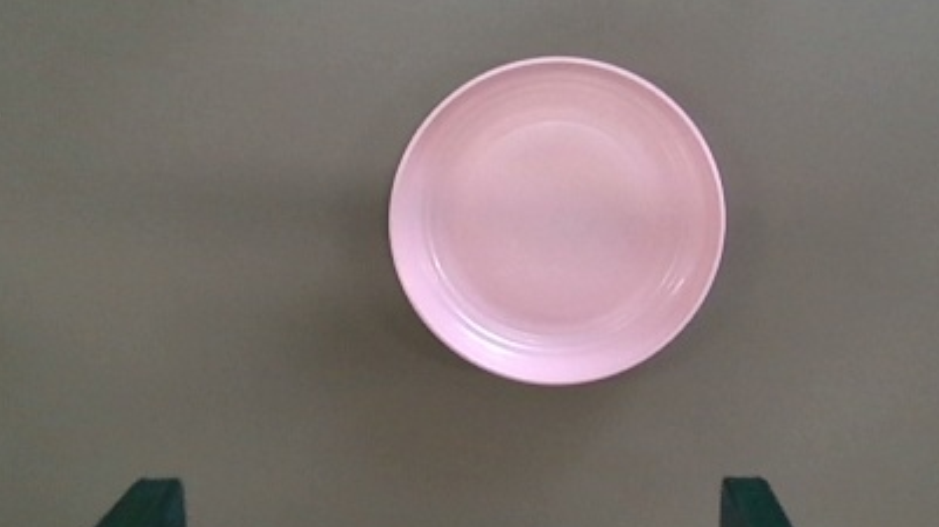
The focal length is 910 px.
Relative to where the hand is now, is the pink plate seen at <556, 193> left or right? right
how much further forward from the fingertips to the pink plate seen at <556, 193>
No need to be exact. approx. 39 centimeters
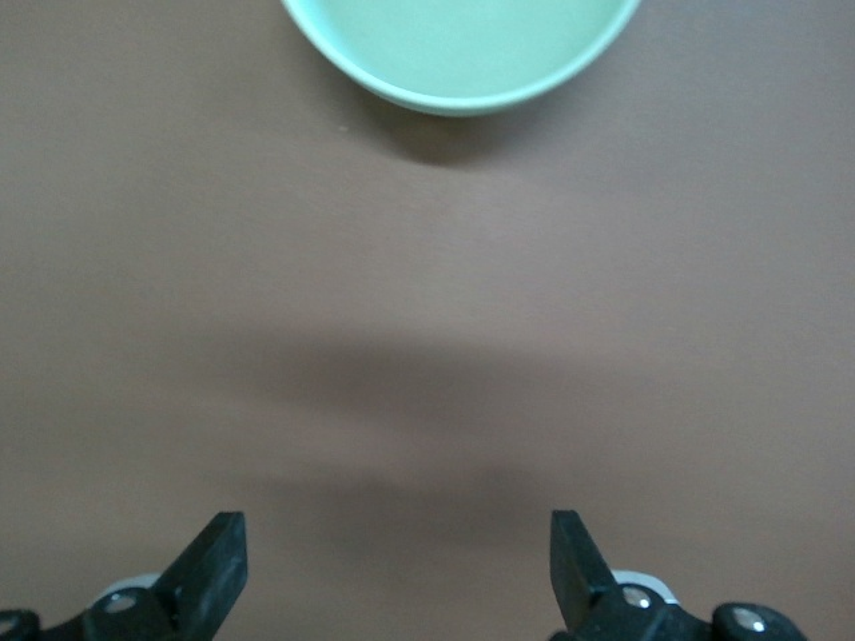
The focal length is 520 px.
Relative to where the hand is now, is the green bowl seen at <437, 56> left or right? right
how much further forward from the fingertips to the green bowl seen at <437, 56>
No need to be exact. approx. 6 centimeters
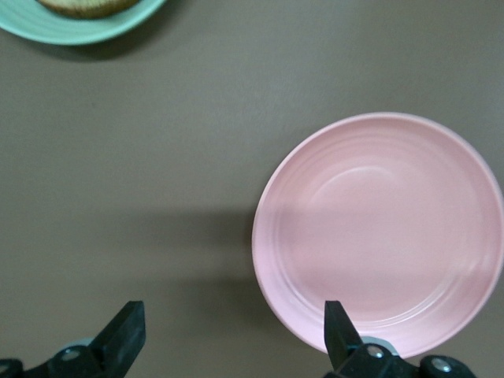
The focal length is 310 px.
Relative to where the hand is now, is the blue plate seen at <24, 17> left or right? left
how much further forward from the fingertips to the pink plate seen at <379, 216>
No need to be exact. approx. 10 centimeters
